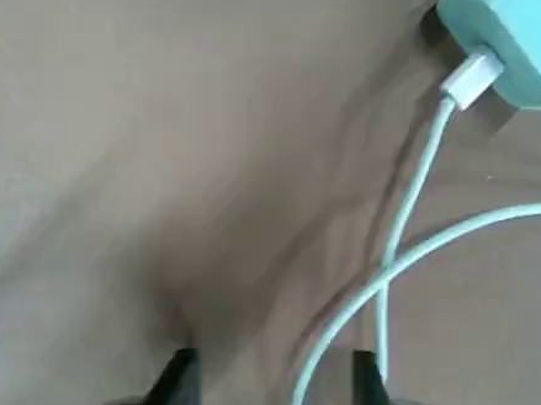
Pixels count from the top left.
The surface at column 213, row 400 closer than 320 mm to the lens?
Yes.
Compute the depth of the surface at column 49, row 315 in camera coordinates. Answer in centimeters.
About 15.1 cm from the camera.
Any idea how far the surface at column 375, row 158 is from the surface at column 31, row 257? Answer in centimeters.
Close to 10.8 cm.
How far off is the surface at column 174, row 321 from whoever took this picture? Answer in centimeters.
Approximately 15.6 cm.
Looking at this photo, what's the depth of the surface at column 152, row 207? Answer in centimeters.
14.6 cm, roughly.
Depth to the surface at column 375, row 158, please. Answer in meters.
0.150 m.
